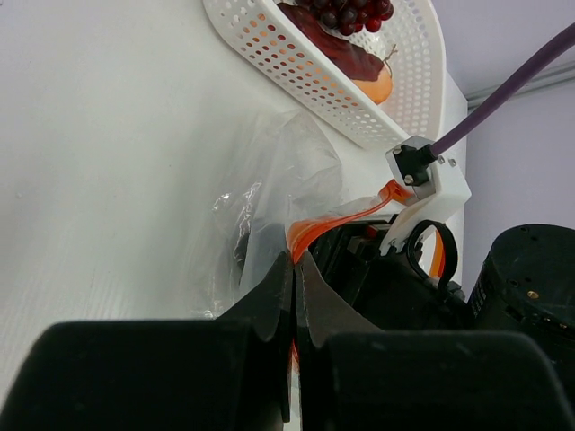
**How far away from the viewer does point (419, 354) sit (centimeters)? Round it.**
Around 3 centimeters.

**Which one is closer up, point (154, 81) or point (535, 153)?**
Point (154, 81), it seems.

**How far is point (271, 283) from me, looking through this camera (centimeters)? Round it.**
Somewhere near 11 centimeters.

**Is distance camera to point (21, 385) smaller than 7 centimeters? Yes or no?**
Yes.

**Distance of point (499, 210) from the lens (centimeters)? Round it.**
Its depth is about 72 centimeters.

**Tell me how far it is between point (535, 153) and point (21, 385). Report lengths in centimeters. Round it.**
approx 87 centimeters

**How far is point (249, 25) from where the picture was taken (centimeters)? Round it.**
28 centimeters or so.

